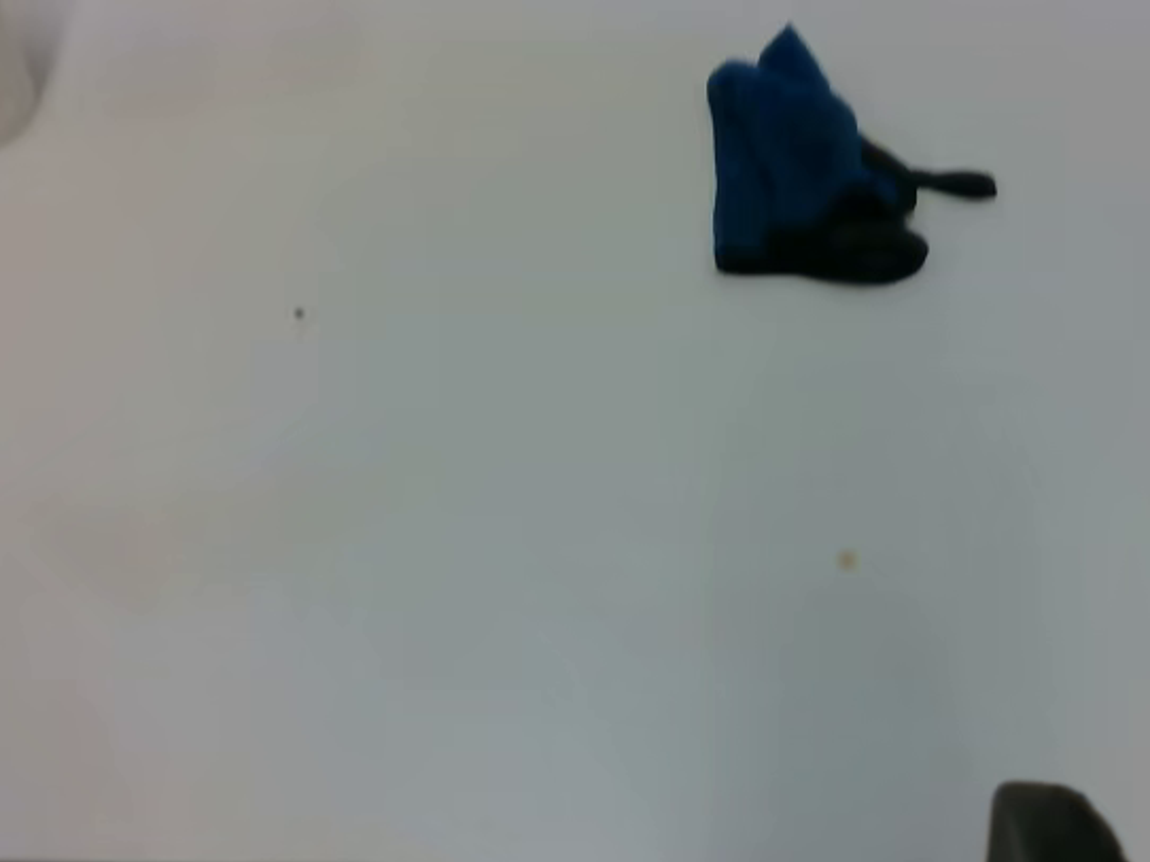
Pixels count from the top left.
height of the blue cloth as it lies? 2.8 cm
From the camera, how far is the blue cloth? 60.2 cm
